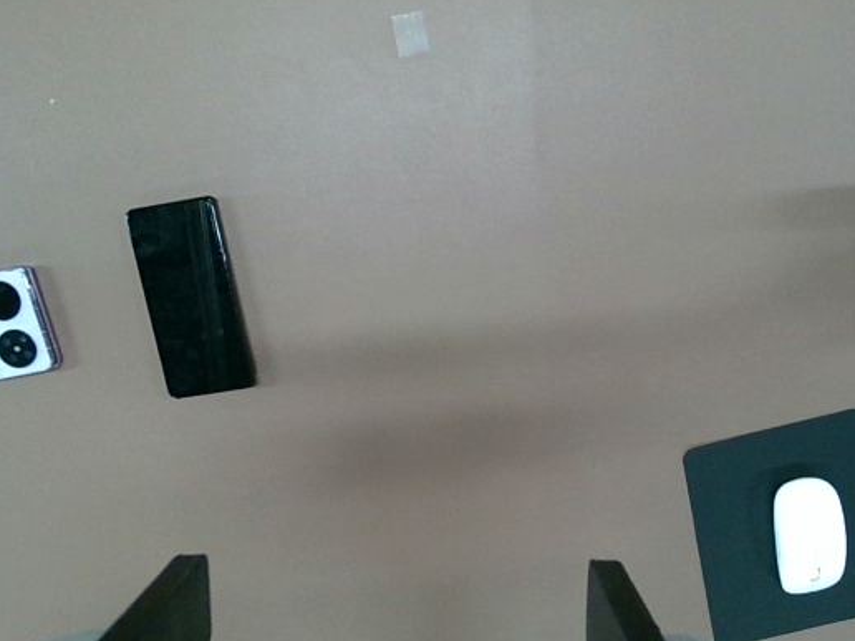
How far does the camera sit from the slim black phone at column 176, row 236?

501 mm.

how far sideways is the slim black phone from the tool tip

About 197 mm to the left, I think.

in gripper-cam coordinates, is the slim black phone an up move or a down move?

Up from the camera's view.

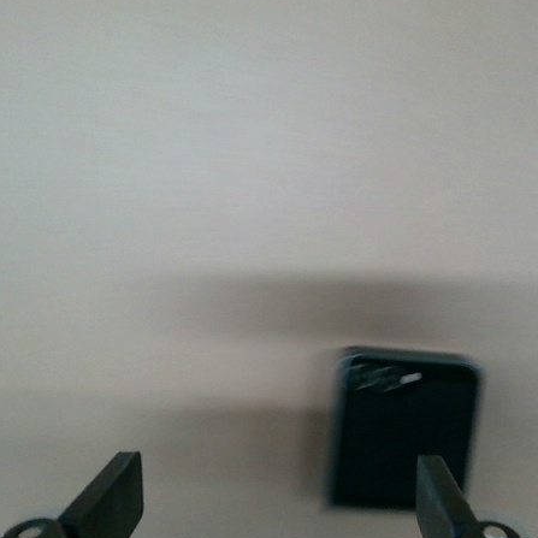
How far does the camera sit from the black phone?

222 mm.

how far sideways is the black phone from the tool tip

About 56 mm to the right, I think.

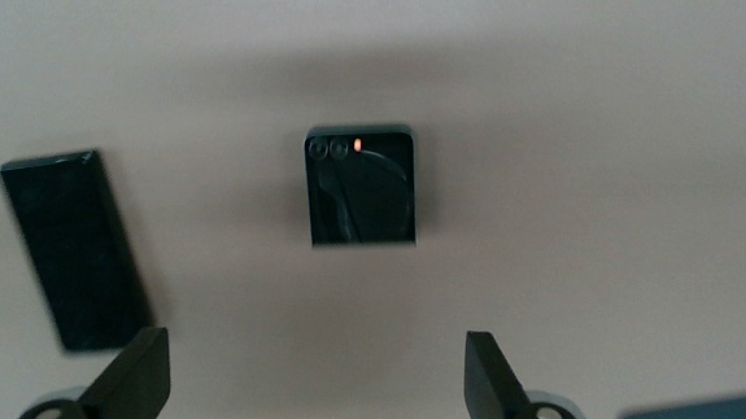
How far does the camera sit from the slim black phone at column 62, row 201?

347 mm.

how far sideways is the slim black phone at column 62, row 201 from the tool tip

About 190 mm to the left, I think.

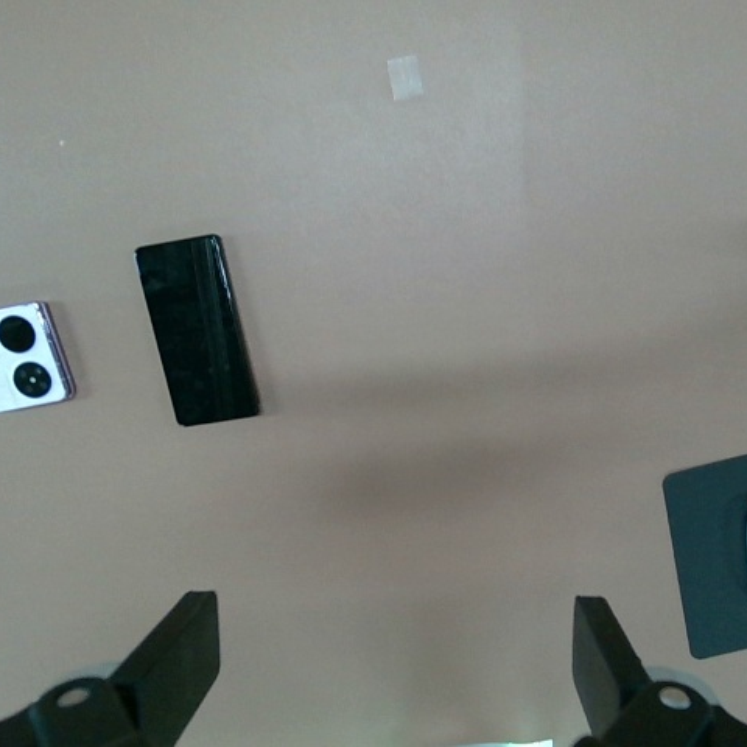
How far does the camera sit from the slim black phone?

498 mm.

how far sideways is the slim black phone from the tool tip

About 196 mm to the left, I think.

